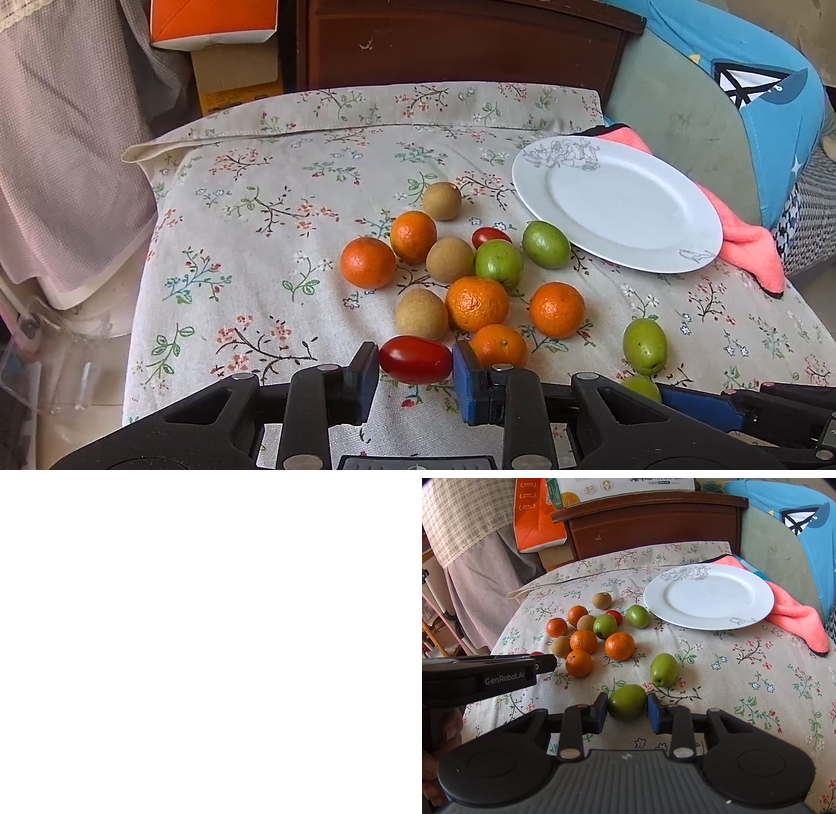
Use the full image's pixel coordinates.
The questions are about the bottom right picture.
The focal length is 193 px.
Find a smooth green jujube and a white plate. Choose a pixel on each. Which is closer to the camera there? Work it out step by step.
Smooth green jujube: at (627, 701), depth ~ 13.0 cm
White plate: at (709, 621), depth ~ 21.5 cm
Depths: 13.0 < 21.5
Answer: smooth green jujube
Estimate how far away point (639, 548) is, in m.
0.404
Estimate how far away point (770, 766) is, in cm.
4.0
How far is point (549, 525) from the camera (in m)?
0.442
